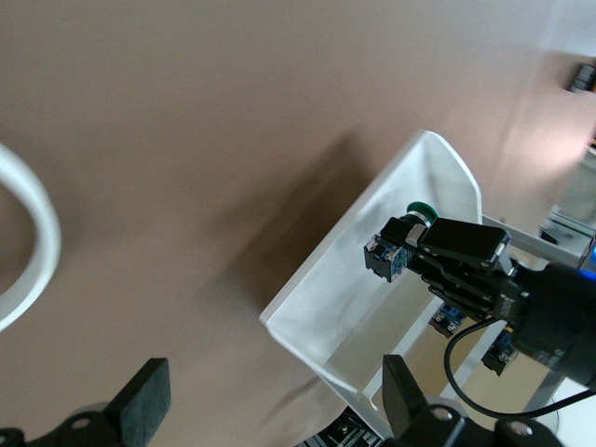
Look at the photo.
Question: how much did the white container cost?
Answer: i can't tell its price from the photo.

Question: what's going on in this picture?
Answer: a black robot arm with cables reaches over a white open container on a brownish surface, with part of a white ring at the left edge and dark gripper fingers at the bottom.

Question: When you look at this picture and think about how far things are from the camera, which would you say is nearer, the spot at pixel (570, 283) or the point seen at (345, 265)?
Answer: spot at pixel (570, 283)

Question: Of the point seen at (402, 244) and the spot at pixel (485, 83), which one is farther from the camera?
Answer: spot at pixel (485, 83)

